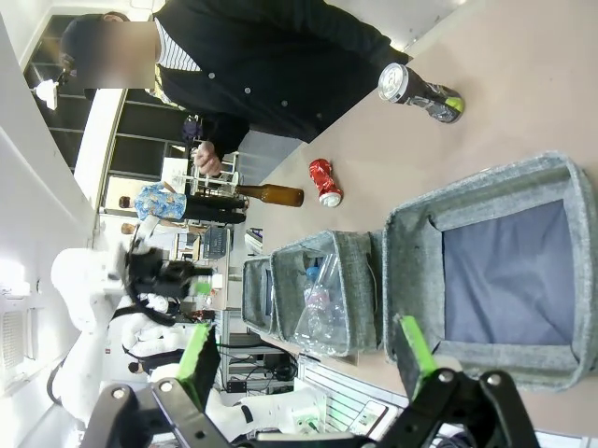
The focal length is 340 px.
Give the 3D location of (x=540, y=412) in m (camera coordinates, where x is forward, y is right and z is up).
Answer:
(0.278, 0.280, -0.210)

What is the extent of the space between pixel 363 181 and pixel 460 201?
0.960 ft

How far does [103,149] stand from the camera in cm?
482.1

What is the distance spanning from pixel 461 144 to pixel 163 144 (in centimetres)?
581.8

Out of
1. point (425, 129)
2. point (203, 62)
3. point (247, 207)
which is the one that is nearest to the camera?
point (425, 129)

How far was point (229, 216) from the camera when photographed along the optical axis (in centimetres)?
457.5

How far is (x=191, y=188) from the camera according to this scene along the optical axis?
478.1cm

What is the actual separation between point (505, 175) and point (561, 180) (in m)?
0.07

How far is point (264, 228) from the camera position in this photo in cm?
123.6

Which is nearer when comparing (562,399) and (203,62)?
(562,399)

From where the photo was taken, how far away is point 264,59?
705mm

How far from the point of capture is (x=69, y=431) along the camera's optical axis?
118.93 inches

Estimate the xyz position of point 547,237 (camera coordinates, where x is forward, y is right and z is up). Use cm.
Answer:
(31.0, 28.0, -0.7)

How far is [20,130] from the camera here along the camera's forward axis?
6.821 feet

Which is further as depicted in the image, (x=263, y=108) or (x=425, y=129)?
(x=263, y=108)

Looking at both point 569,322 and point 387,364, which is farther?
point 387,364

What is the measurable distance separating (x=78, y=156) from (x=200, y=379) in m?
5.90

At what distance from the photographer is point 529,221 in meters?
0.33

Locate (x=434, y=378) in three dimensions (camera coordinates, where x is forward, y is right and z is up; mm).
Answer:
(98, 44, -48)

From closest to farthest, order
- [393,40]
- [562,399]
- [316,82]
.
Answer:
[562,399]
[316,82]
[393,40]

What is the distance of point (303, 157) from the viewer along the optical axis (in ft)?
3.21

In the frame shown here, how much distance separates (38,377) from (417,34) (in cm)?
436.3

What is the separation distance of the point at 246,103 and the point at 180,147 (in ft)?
16.52
